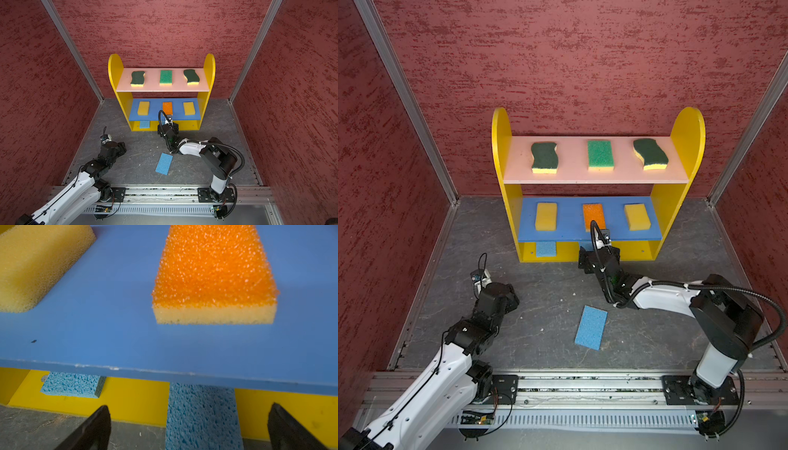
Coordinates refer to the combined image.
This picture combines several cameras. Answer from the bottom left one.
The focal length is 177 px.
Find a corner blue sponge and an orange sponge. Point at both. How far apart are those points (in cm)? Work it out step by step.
Corner blue sponge: pixel (71, 383), depth ≈ 22.3 cm
Orange sponge: pixel (212, 258), depth ≈ 11.4 cm
Difference in the image plane ≈ 19.8 cm
Depth difference = 22.3 − 11.4 = 10.9 cm
Distance = √(difference in the image plane² + depth difference²) = √(19.8² + 10.9²) = 22.6 cm
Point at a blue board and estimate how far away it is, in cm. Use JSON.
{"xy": [101, 340], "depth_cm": 10.9}
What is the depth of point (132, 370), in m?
0.095
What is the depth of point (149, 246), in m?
0.178
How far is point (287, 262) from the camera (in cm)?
13.8
